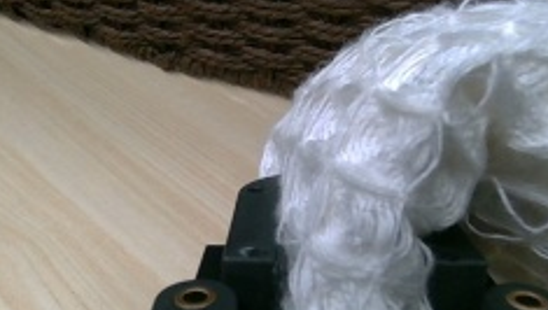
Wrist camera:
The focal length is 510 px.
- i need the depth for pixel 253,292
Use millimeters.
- Roughly 77mm
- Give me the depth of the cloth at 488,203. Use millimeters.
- Roughly 86mm
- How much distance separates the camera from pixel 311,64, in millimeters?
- Roughly 206mm
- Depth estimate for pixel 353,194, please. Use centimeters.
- Roughly 7cm
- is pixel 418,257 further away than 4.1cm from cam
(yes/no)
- Yes
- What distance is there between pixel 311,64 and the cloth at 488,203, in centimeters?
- Roughly 13cm
